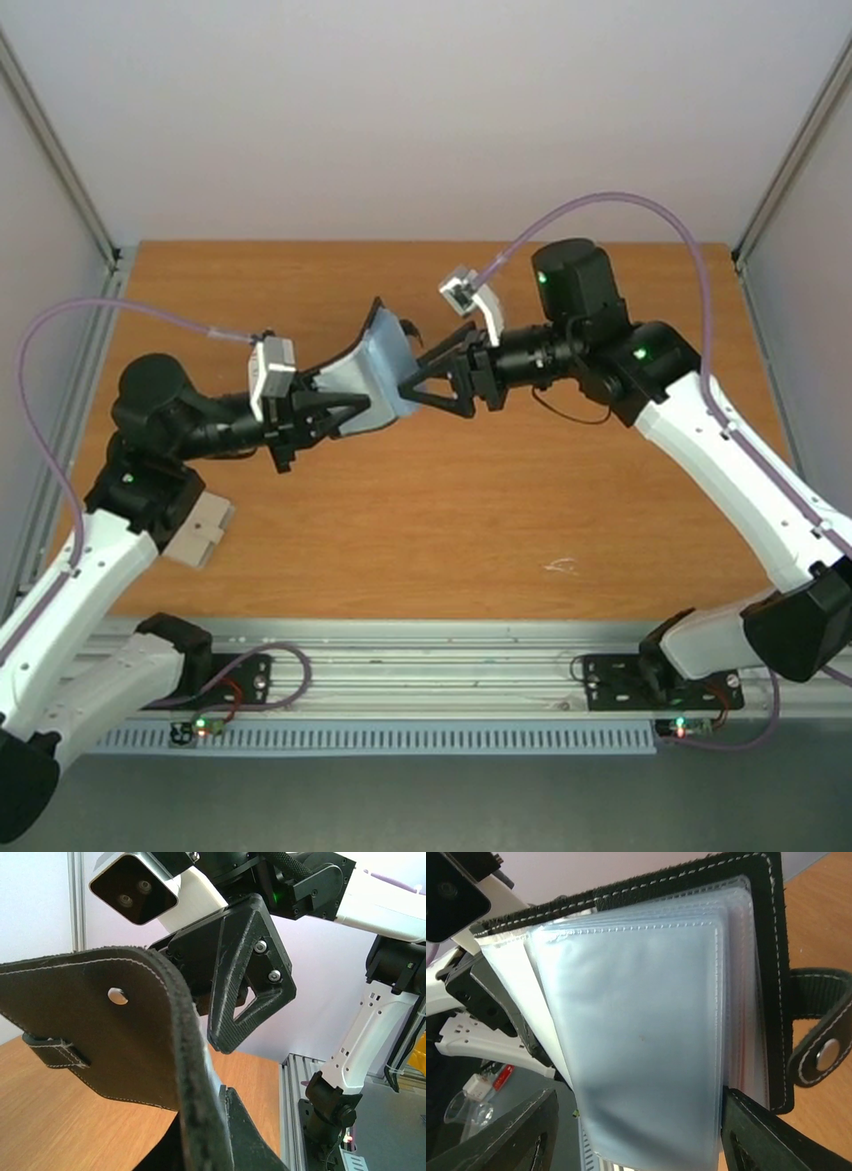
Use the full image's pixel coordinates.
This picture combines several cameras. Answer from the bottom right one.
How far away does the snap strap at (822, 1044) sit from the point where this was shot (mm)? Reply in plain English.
In this image, the depth of the snap strap at (822, 1044) is roughly 86 mm.
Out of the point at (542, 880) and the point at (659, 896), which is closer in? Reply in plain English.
When the point at (542, 880) and the point at (659, 896) are compared by distance to the camera, the closer is the point at (659, 896).
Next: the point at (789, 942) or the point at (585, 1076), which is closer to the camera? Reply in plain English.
Checking the point at (789, 942) against the point at (585, 1076), the one with less depth is the point at (585, 1076).
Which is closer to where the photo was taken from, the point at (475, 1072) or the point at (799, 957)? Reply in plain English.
Of the point at (475, 1072) and the point at (799, 957), the one in front from the camera's view is the point at (799, 957).
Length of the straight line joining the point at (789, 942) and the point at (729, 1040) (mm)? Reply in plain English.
The distance separating the point at (789, 942) and the point at (729, 1040) is roughly 532 mm.
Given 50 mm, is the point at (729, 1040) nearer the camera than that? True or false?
false
